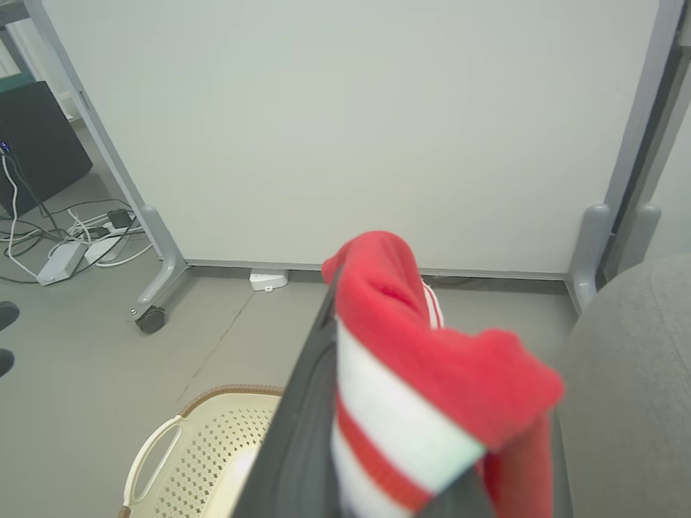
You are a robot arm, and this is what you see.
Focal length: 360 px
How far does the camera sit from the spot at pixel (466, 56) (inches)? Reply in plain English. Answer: The depth of the spot at pixel (466, 56) is 19.5 in.
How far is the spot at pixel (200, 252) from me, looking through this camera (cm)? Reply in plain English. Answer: The spot at pixel (200, 252) sits 91.6 cm from the camera.
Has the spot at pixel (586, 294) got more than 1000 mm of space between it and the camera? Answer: no
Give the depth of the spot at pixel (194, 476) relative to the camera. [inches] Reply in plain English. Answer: Seen from the camera, the spot at pixel (194, 476) lies at a depth of 20.1 in.
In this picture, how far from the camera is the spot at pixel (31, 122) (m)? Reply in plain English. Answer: Looking through the camera, the spot at pixel (31, 122) is about 1.572 m away.
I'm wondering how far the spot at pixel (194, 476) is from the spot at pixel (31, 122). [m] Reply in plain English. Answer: Going straight from the spot at pixel (31, 122) to the spot at pixel (194, 476) covers 1.835 m.
